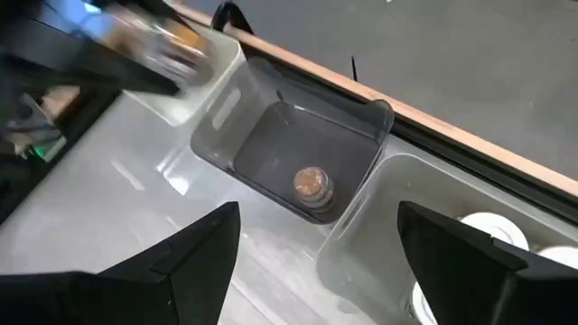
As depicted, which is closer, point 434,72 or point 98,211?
point 98,211

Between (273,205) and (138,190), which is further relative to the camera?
(138,190)

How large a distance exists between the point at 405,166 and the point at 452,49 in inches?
51.43

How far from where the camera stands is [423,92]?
4.194 ft

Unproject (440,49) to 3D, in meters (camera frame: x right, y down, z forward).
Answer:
(0.664, -0.525, 1.331)

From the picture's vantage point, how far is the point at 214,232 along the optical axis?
0.08m

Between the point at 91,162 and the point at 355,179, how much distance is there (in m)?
0.44

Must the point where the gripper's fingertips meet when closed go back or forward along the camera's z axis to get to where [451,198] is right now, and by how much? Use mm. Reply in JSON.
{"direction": "forward", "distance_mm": 168}

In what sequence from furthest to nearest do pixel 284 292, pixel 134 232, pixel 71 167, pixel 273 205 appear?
pixel 71 167 → pixel 134 232 → pixel 273 205 → pixel 284 292

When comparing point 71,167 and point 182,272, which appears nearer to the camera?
point 182,272

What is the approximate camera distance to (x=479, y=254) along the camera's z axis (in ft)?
0.22

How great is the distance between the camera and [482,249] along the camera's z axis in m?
0.07

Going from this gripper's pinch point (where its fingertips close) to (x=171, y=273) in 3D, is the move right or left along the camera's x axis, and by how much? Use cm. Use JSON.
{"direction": "left", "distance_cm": 3.6}

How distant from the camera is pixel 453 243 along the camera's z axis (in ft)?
0.24

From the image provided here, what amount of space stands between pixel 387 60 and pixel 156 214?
1290 mm

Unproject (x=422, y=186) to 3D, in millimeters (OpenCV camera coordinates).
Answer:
(129, 23, 297)

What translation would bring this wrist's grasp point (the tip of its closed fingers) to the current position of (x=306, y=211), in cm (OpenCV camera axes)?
(0.4, 4.0, 24.7)

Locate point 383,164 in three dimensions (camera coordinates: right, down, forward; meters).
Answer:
(0.082, 0.001, 0.272)

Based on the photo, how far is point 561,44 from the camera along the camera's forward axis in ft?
3.89

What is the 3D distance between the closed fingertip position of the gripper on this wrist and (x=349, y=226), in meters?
0.20

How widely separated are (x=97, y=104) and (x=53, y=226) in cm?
21.9

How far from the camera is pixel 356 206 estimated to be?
0.28m

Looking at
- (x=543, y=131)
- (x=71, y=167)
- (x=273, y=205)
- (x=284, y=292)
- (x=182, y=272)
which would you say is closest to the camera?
(x=182, y=272)

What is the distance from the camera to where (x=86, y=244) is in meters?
0.43

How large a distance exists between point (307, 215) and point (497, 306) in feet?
0.97

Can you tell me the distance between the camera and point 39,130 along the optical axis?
50.8 centimetres

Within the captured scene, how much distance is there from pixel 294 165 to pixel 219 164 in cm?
10.7
